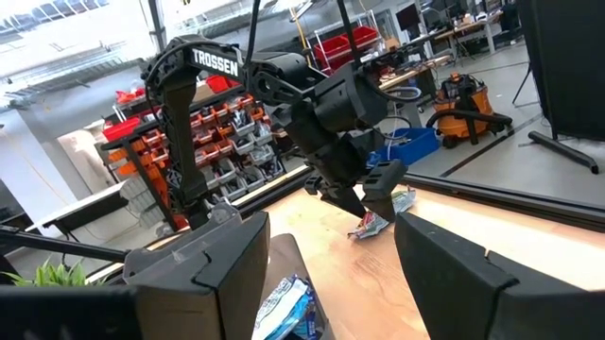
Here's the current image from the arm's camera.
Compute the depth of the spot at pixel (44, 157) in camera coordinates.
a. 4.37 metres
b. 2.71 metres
a
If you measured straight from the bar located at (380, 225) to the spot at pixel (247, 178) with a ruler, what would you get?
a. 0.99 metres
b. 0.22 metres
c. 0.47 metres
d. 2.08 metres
d
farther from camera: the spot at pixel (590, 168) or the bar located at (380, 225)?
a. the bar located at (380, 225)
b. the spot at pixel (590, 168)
b
